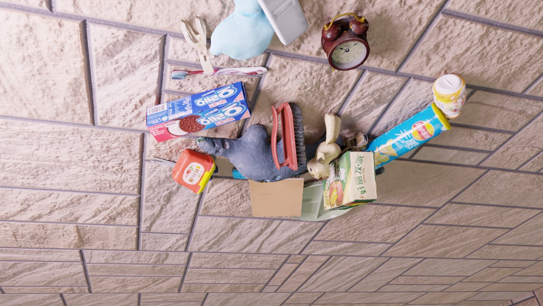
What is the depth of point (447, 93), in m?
0.804
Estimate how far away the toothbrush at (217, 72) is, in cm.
75.0
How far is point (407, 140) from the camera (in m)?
0.893
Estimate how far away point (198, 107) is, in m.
0.763
